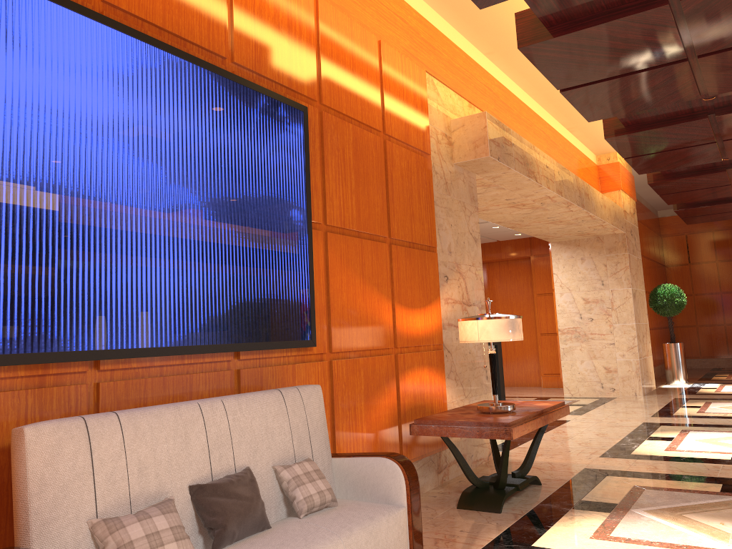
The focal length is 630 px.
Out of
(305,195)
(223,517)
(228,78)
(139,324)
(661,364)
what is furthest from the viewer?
(661,364)

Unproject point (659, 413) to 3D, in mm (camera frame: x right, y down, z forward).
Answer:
(3865, 2165, 8342)

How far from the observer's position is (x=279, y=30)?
3823mm

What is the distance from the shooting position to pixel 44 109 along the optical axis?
2431 mm

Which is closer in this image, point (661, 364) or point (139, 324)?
point (139, 324)

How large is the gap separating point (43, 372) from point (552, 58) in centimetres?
423

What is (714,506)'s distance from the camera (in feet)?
13.2

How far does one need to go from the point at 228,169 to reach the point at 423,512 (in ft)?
8.53

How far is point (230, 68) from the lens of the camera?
11.3 ft

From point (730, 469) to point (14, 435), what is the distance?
5.13 meters

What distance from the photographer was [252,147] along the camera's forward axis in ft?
11.2

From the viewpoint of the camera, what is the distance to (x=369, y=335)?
427 centimetres

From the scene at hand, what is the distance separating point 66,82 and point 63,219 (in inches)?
21.9

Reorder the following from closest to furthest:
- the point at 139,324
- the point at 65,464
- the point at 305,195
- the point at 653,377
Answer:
the point at 65,464, the point at 139,324, the point at 305,195, the point at 653,377

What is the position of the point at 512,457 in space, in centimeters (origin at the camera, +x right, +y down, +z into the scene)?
(137, 195, 592)

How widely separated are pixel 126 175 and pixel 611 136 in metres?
5.94

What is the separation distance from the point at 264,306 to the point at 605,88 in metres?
3.97

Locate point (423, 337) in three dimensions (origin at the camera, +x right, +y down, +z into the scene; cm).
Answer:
(45, 68, 491)

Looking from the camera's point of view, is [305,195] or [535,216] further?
[535,216]

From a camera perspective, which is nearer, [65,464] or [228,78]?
[65,464]

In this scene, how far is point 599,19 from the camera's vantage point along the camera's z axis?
4.49 m

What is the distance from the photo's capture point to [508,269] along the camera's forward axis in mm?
13667

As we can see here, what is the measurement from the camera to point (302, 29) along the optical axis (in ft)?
13.2
